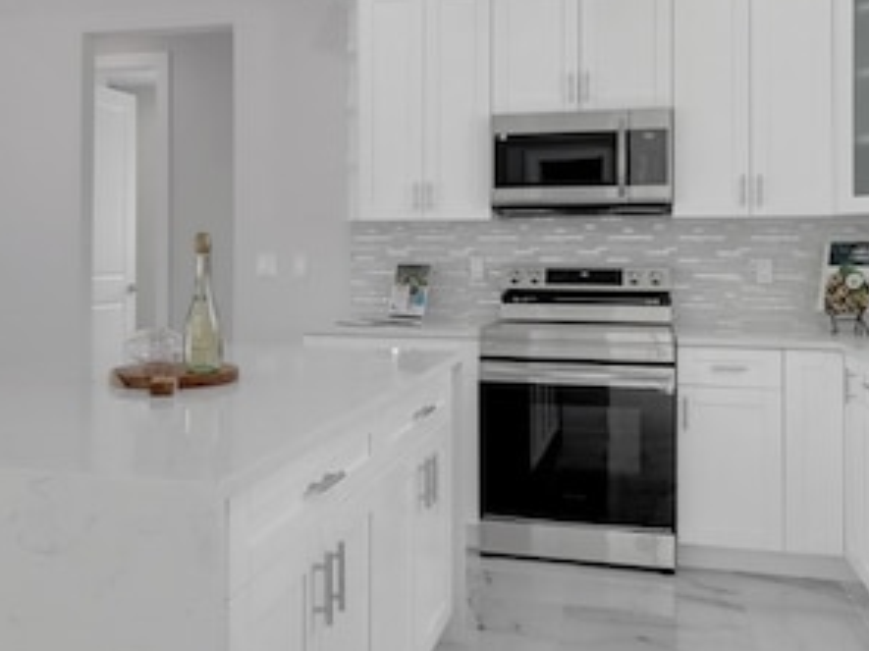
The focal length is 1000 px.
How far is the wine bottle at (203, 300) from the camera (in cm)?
218.2
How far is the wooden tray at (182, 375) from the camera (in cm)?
208.4
